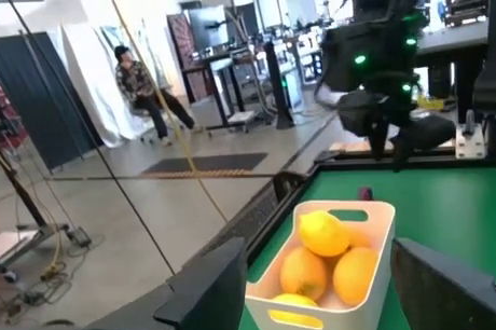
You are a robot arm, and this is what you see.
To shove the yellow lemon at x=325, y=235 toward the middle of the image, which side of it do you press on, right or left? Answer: right
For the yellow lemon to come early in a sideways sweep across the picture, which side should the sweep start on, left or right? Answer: right
